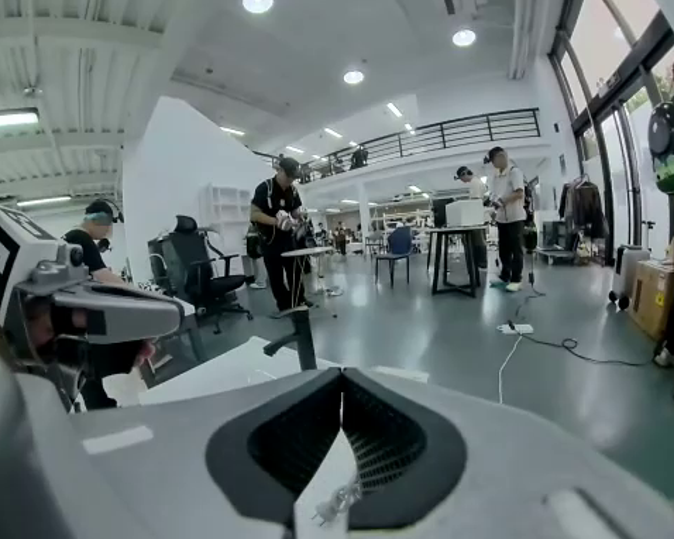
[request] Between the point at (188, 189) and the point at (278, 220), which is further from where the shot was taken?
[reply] point at (188, 189)
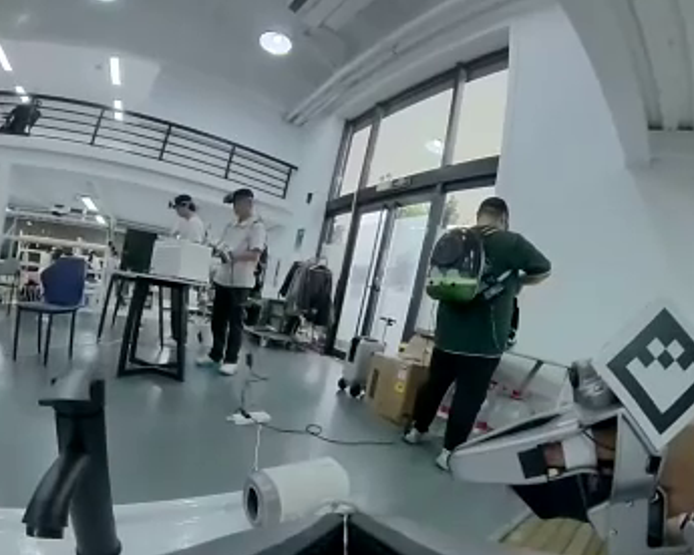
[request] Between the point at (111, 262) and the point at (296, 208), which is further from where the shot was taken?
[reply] point at (296, 208)
